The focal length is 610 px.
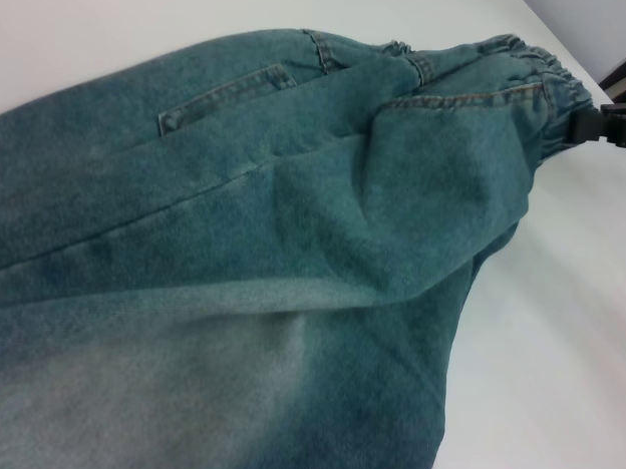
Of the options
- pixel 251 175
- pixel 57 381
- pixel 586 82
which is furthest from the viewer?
pixel 586 82

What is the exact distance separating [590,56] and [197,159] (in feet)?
1.887

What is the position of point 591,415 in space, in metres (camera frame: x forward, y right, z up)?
(0.364, 0.163, -0.106)

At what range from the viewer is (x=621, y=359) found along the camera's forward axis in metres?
0.413

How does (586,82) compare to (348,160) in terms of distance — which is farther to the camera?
(586,82)

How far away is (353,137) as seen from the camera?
14.58 inches

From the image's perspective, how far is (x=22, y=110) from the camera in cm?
26.6

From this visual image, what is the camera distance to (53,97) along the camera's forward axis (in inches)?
10.94

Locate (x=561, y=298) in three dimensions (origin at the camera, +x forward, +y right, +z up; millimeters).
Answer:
(414, 166, -43)

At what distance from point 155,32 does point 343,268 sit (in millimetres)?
168

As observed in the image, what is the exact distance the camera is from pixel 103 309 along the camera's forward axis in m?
0.236

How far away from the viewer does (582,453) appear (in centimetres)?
34.1

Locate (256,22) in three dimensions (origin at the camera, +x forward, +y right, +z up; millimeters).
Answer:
(397, -37, 137)

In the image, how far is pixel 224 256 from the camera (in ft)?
0.912

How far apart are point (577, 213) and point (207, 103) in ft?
1.042

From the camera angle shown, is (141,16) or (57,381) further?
(141,16)

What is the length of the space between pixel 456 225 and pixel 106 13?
0.220 meters

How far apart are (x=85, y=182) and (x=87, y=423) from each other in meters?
0.101

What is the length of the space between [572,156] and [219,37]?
33.9 cm

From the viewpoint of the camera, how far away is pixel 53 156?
26.1 cm

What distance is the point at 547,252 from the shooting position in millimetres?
437

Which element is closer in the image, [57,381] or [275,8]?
[57,381]

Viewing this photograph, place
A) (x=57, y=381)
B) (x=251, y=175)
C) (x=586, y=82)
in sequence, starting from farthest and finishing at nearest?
1. (x=586, y=82)
2. (x=251, y=175)
3. (x=57, y=381)
